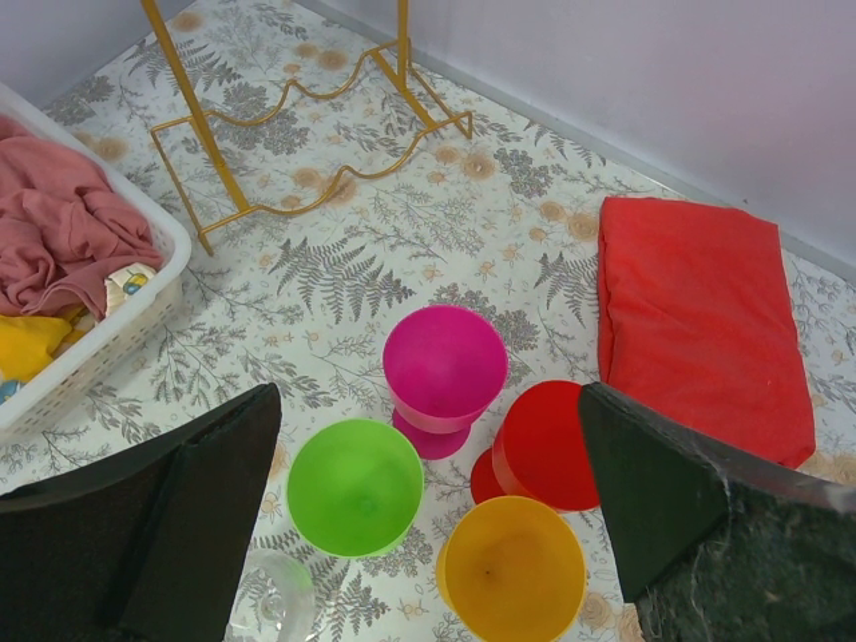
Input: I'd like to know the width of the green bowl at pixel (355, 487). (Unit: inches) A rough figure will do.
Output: approx. 3 in
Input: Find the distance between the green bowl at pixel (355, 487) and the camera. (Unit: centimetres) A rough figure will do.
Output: approx. 38 cm
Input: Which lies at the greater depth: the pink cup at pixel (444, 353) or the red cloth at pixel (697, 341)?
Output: the red cloth
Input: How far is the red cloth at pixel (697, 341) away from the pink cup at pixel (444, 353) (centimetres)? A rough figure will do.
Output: approx. 27 cm
